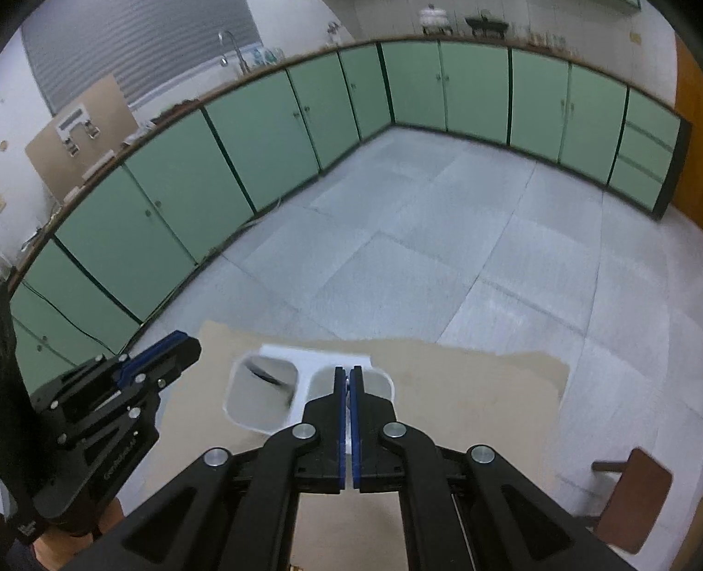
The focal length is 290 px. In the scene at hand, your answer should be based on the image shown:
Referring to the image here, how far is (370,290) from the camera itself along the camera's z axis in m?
1.079

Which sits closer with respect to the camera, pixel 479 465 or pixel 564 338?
pixel 479 465

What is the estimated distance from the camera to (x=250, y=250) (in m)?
1.396

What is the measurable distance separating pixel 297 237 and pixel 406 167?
802mm

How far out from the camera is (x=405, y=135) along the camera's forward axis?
1924mm

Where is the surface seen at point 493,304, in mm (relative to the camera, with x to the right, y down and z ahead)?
(508, 64, 928)

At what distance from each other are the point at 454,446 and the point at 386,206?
1.263 m

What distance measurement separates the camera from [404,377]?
333mm

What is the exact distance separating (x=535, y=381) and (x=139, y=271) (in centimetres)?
149.0

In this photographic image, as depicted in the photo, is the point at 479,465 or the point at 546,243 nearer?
the point at 479,465

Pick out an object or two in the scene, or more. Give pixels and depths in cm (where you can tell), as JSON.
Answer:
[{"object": "tan table", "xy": [462, 394], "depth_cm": 30.2}, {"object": "dark spoon", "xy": [268, 377], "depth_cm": 25.3}, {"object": "brown chair", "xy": [633, 495]}, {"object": "white two-compartment utensil holder", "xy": [300, 385], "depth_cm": 22.4}]

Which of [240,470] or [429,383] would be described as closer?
[240,470]

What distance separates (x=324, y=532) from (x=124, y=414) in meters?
0.269

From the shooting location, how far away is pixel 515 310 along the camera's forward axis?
2.930ft

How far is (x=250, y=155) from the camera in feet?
4.256

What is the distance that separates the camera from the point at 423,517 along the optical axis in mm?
45

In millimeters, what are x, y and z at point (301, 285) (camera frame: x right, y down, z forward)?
(-208, -3, 1169)

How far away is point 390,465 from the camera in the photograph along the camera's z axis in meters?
0.068
